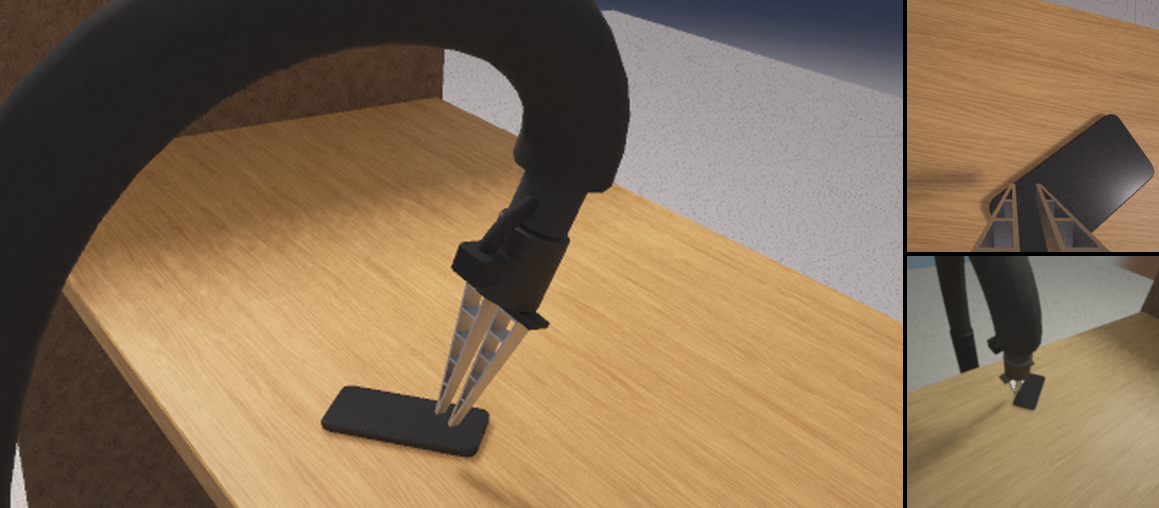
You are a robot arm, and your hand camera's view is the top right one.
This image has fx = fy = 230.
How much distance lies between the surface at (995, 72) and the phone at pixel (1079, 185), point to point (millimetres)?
119mm

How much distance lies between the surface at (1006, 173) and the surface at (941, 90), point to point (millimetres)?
87mm

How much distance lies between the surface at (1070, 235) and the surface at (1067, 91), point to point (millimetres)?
138mm

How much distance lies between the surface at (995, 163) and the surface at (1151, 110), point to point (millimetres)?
163mm

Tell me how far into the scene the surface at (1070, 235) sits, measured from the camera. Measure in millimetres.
103mm

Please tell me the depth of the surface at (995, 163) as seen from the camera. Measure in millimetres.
184mm

